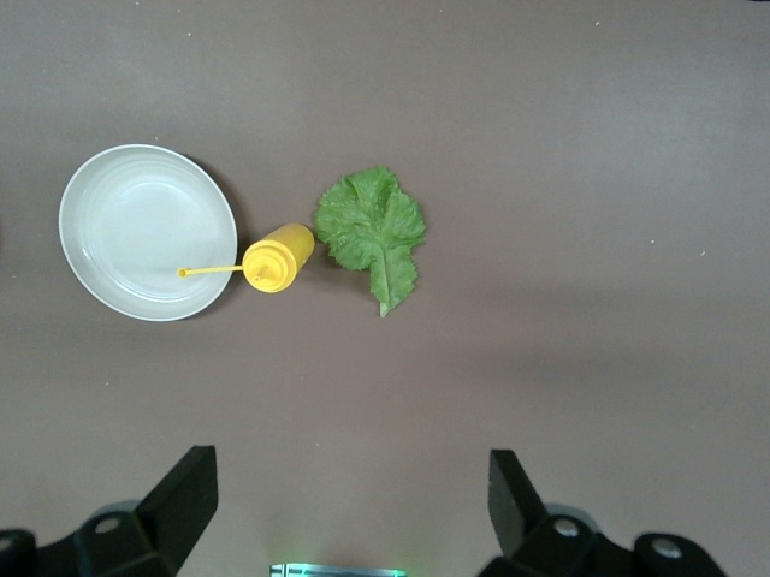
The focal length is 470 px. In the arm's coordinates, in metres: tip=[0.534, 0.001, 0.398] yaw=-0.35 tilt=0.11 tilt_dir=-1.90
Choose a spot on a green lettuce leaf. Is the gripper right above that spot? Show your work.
Green lettuce leaf: pixel (369, 222)
Where the gripper would land: (374, 269)
Error right in the picture ≈ -0.003 m
Error up in the picture ≈ 0.052 m
Picture right, in the arm's axes = (cos(yaw), sin(yaw)) = (cos(-0.35), sin(-0.35)) = (0.939, -0.343)
Picture up, in the arm's axes = (-sin(yaw), cos(yaw)) = (0.343, 0.939)
Move = error right · picture right + error up · picture up = -0.003 · (0.939, -0.343) + 0.052 · (0.343, 0.939) = (0.015, 0.050) m
Target = tip + move = (0.534, 0.001) + (0.015, 0.050) = (0.549, 0.051) m
Length of the move = √(0.015² + 0.050²) = 0.052 m
Lined up (within 0.02 m)? 0.052 ≥ 0.02, so no
